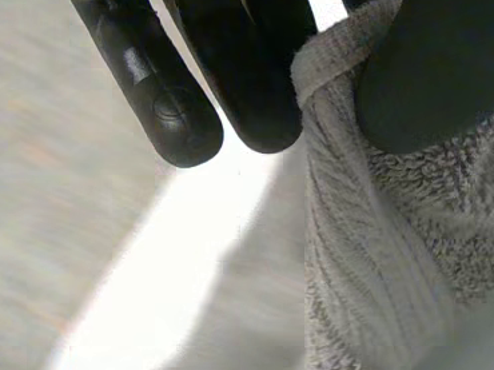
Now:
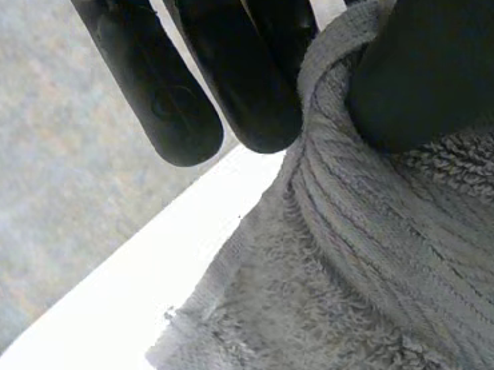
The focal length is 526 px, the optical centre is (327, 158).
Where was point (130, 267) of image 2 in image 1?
[146, 256]
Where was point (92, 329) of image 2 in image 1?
[126, 324]
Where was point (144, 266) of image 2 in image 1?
[161, 250]
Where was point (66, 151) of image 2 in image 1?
[47, 158]
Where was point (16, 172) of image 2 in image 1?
[2, 192]
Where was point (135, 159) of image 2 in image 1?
[120, 148]
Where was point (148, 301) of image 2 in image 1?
[175, 281]
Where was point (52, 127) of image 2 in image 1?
[25, 136]
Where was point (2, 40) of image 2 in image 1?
out of view
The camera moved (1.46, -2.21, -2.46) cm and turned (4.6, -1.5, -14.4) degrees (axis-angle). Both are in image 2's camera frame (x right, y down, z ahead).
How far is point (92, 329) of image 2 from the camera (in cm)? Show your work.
In image 1: (126, 324)
Lens distortion: small
Corrected for the turn = (126, 324) rotated by (-4.6, 1.5, 14.4) degrees = (96, 314)
Parallax in y = 314 - 329 = -15 px
Pixels from centre = 314 - 158 = 156 px
Depth = (focal length * move down - pixels from centre * move ahead) / parallax = (526 * (-2.21) - 156 * (-2.46)) / (-15) = (-1162.46 - (-383.76)) / (-15) = -778.7 / (-15) = 51.9 cm
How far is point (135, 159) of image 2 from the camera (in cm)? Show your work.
In image 1: (120, 148)
Lens distortion: small
Corrected for the turn = (120, 148) rotated by (-4.6, 1.5, 14.4) degrees = (140, 141)
Parallax in y = 141 - 159 = -18 px
Pixels from centre = 141 - 158 = -17 px
Depth = (focal length * move down - pixels from centre * move ahead) / parallax = (526 * (-2.21) - (-17) * (-2.46)) / (-18) = (-1162.46 - 41.82) / (-18) = -1204.28 / (-18) = 66.9 cm
